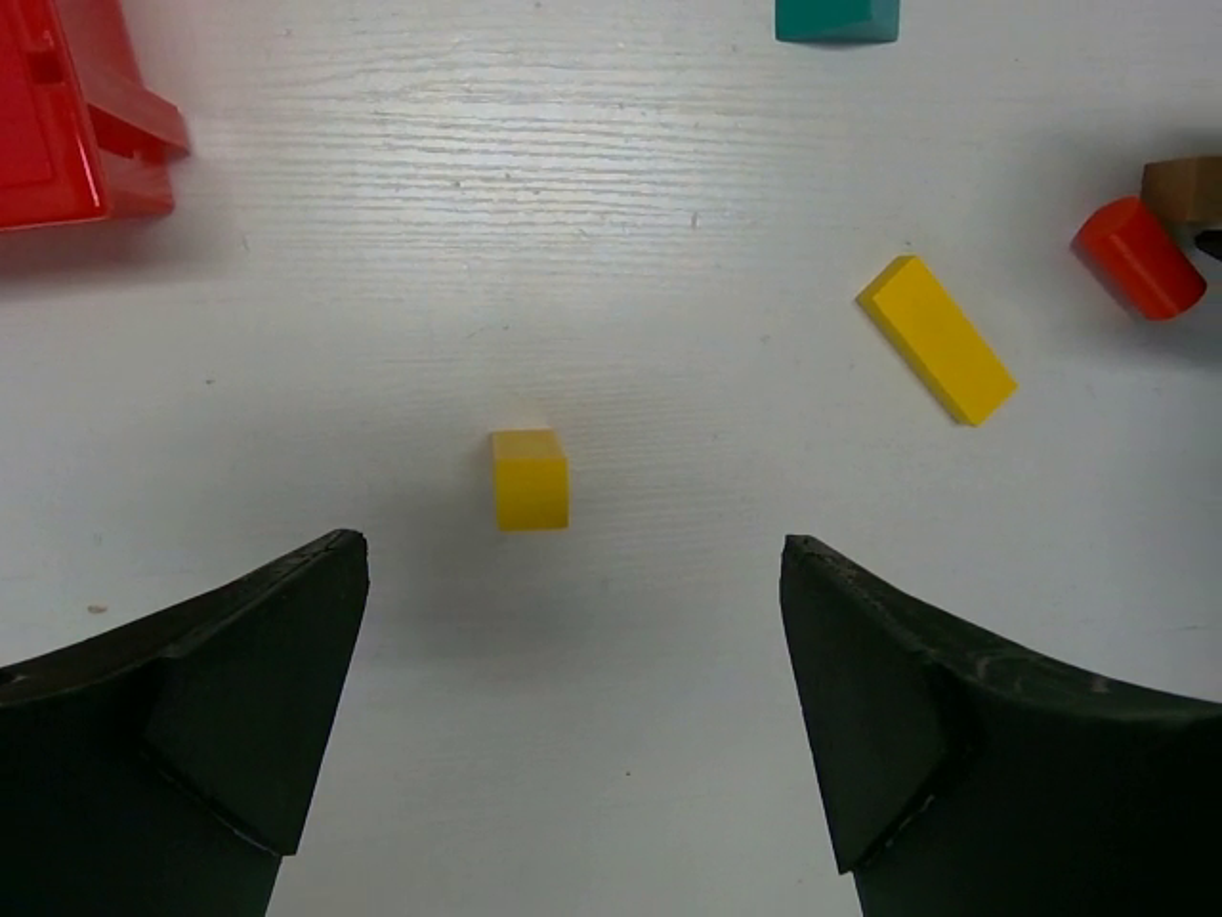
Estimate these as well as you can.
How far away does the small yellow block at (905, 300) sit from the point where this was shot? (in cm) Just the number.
29.7
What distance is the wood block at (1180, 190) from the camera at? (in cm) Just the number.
29.7
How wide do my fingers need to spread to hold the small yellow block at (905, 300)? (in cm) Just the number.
2.8
